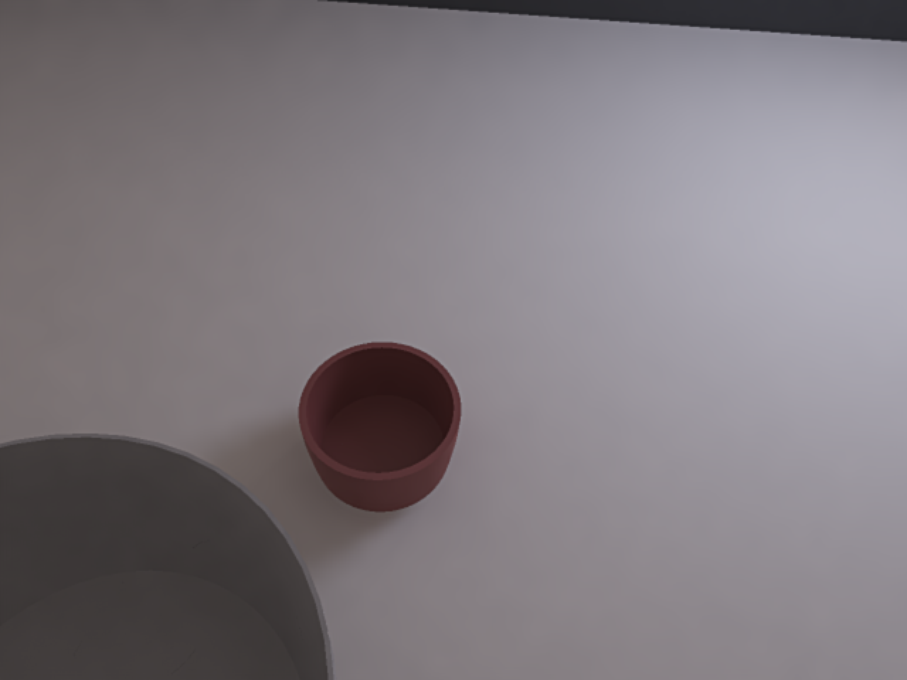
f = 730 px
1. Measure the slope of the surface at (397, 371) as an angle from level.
About 85°.
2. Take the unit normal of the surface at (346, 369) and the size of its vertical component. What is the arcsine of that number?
About 3°.
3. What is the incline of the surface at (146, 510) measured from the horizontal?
About 80°.
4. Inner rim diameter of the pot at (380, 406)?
About 9.2 cm.
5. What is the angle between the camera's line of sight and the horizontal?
About 53°.
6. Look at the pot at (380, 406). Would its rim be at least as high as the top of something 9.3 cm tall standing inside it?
No.
